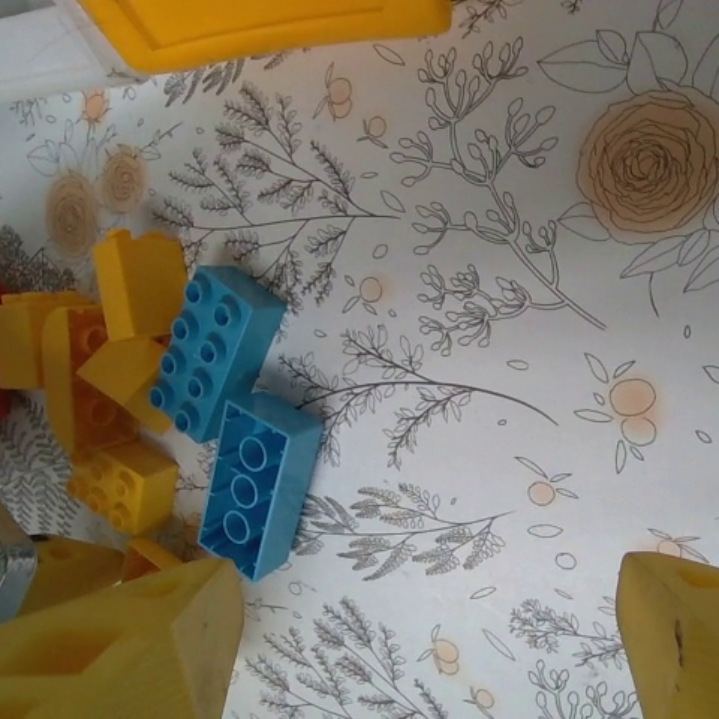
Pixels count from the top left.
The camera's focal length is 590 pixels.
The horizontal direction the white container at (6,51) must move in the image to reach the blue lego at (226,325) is right.
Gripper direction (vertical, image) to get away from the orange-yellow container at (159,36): down.
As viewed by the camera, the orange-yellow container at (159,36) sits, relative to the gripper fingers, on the left.
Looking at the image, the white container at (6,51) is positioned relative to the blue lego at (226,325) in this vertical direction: up.
